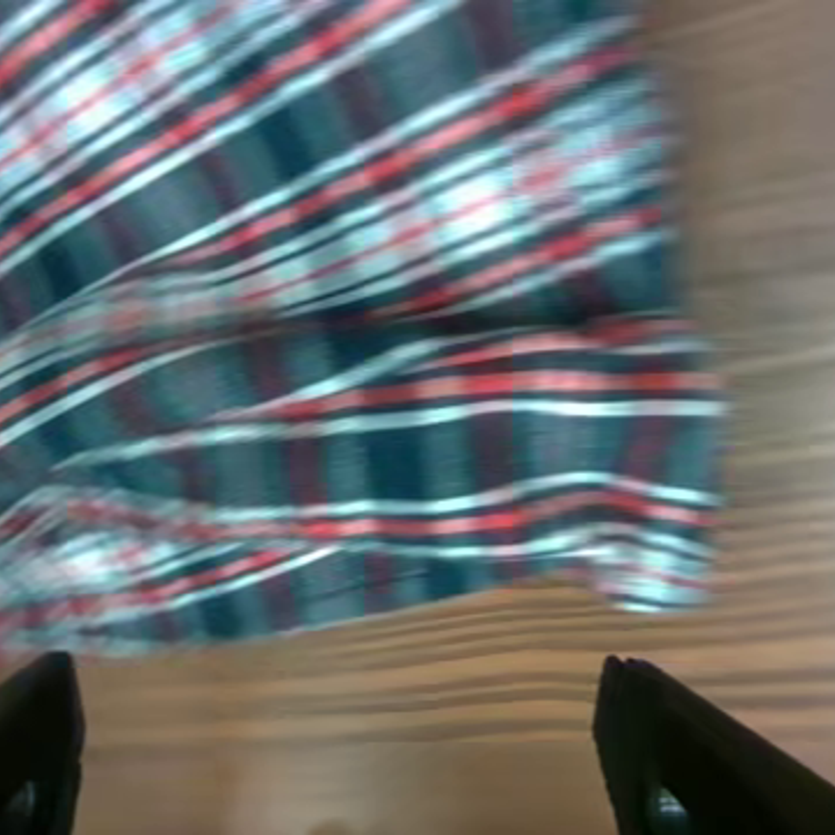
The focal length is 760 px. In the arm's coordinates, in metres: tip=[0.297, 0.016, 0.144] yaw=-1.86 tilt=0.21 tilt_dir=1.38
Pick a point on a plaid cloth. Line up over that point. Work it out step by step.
Plaid cloth: pixel (161, 344)
Where the gripper would land: (459, 331)
Error right in the picture ≈ -0.096 m
Error up in the picture ≈ -0.013 m
Picture right, in the arm's axes = (cos(yaw), sin(yaw)) = (cos(-1.86), sin(-1.86)) = (-0.285, -0.958)
Picture up, in the arm's axes = (-sin(yaw), cos(yaw)) = (0.958, -0.285)
Move = error right × picture right + error up × picture up = -0.096 × (-0.285, -0.958) + (-0.013) × (0.958, -0.285) = (0.015, 0.096) m
Target = tip + move = (0.297, 0.016) + (0.015, 0.096) = (0.312, 0.112) m
Distance to move = √(0.015² + 0.096²) = 0.097 m
Lined up already (within 0.02 m)? 0.097 ≥ 0.02, so no
